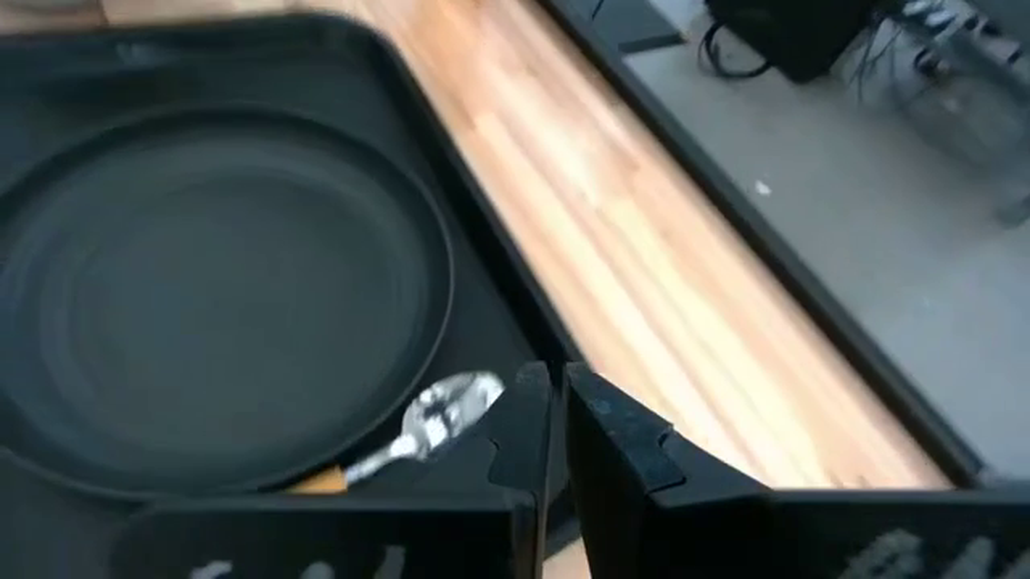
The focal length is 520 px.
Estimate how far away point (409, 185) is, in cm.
34.4
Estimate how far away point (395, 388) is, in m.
0.280
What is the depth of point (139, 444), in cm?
25.5
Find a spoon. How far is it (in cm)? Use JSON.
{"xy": [435, 414], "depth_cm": 27.8}
